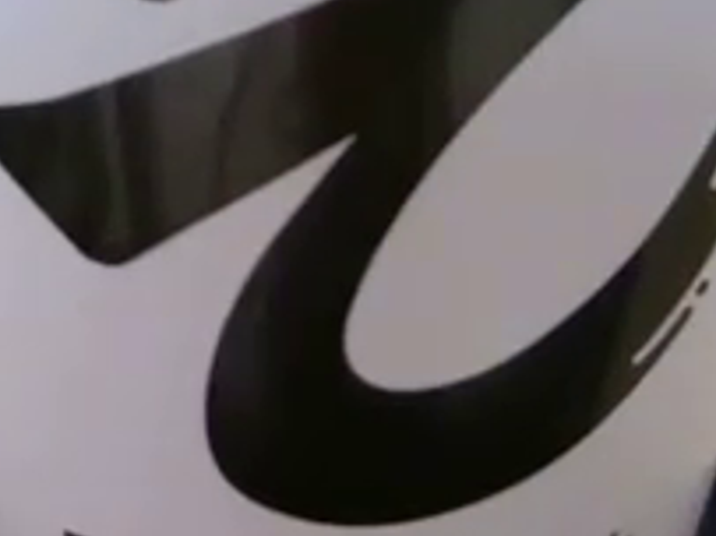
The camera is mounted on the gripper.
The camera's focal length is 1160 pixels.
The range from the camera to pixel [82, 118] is 56 millimetres.
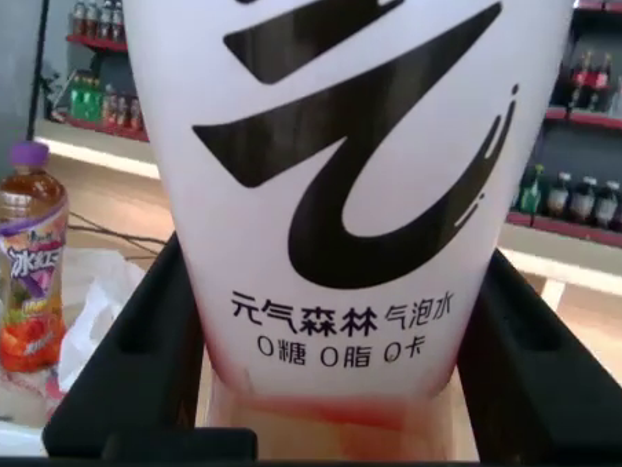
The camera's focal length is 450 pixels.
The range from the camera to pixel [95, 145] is 640 millimetres.
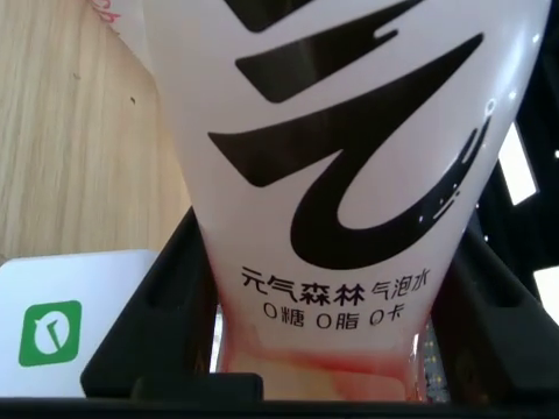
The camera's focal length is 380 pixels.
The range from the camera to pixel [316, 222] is 64 millimetres.
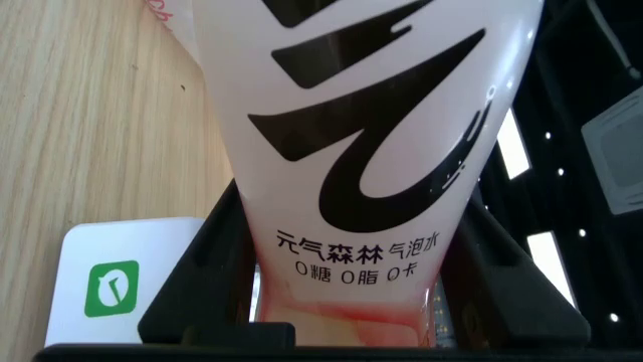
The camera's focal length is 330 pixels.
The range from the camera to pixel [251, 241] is 94 millimetres.
